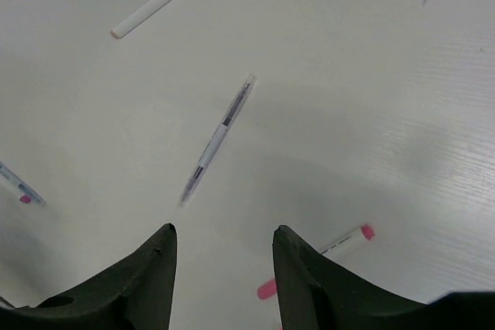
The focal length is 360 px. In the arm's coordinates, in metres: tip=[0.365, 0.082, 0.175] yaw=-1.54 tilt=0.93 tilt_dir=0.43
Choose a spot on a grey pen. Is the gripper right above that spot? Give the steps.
Grey pen: pixel (218, 138)
Where the gripper would land: (329, 198)
Offset right in the picture ≈ -0.109 m
Offset up in the picture ≈ 0.057 m
Picture right, in the arm's axes = (cos(yaw), sin(yaw)) = (cos(-1.54), sin(-1.54)) = (0.031, -1.000)
Picture up, in the arm's axes = (-sin(yaw), cos(yaw)) = (1.000, 0.031)
Move = offset right × picture right + offset up × picture up = -0.109 × (0.031, -1.000) + 0.057 × (1.000, 0.031) = (0.054, 0.111) m
Target = tip + move = (0.365, 0.082) + (0.054, 0.111) = (0.419, 0.193) m
Distance to move = √(0.054² + 0.111²) = 0.123 m
Lined up (within 0.02 m)? 0.123 ≥ 0.02, so no
